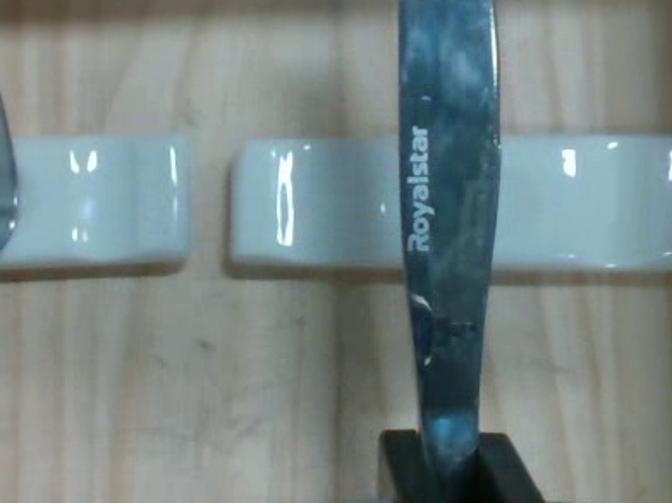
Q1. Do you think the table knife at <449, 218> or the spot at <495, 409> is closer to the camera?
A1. table knife at <449, 218>

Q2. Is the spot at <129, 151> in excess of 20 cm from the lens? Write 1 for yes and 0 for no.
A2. 1

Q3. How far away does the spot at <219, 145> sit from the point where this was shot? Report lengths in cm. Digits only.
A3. 27.6

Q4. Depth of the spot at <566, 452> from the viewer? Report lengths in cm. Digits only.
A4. 26.0

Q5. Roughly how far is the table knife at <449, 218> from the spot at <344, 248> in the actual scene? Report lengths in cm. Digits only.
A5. 9.8

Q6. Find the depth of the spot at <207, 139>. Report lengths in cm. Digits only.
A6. 27.6

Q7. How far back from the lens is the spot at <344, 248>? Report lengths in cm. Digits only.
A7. 26.6

